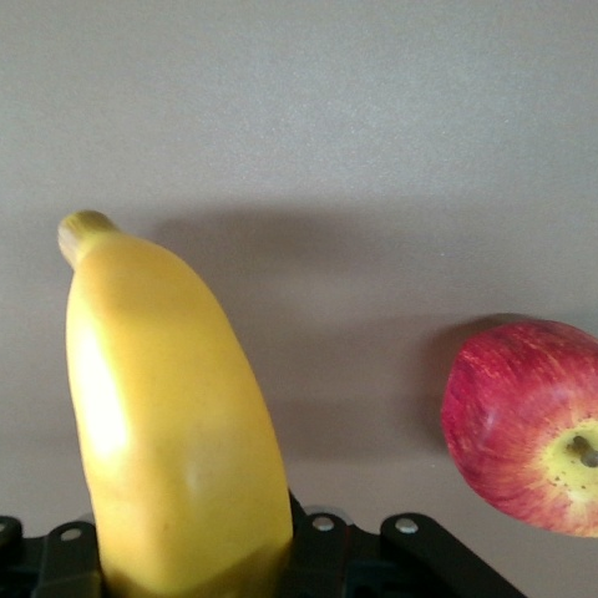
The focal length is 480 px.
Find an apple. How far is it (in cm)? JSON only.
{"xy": [555, 424], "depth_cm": 14.3}
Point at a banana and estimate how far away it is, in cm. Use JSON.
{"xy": [167, 411], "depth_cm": 8.8}
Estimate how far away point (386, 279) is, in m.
0.19
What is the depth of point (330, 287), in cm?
19.6
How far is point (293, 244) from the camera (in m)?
0.19
